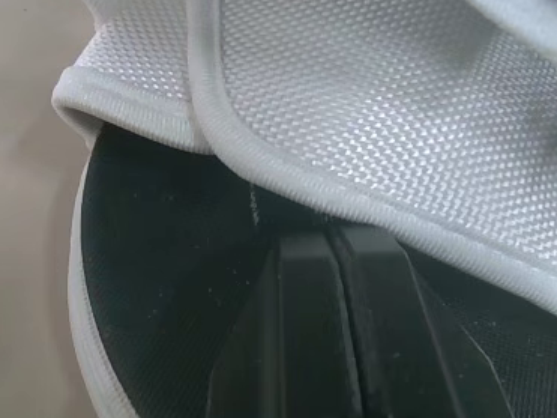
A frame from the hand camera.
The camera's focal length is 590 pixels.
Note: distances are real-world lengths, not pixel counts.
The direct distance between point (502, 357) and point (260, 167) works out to 5.0 cm.
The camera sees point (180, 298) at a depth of 9.9 cm.
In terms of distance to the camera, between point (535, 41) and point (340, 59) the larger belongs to point (340, 59).
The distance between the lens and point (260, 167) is 9.5 cm.
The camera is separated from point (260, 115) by 9.6 cm.
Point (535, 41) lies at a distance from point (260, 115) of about 4.2 cm.
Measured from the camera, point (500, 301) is 9.9 cm away.
